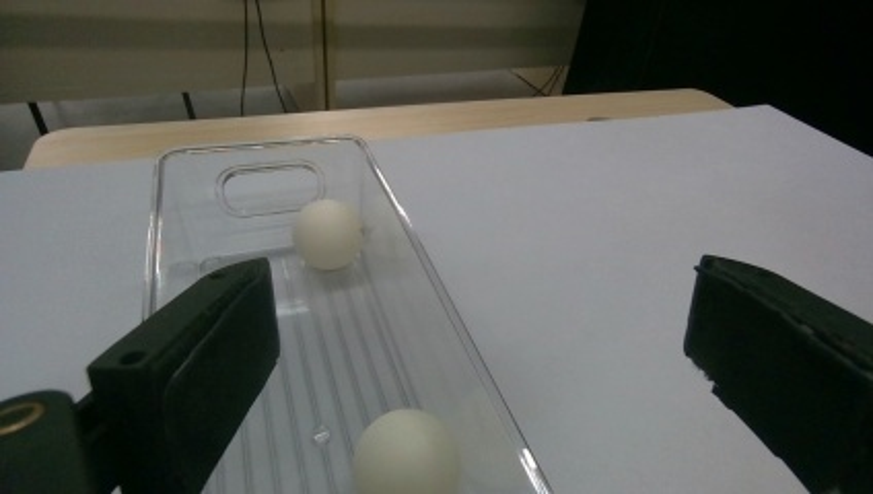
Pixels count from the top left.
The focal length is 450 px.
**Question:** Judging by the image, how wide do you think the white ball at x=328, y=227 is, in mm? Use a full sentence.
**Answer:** A gripper closing on the white ball at x=328, y=227 needs an opening of about 37 millimetres.

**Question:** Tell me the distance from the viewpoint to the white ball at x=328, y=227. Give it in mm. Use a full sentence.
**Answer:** Seen from the camera, the white ball at x=328, y=227 lies at a depth of 242 millimetres.

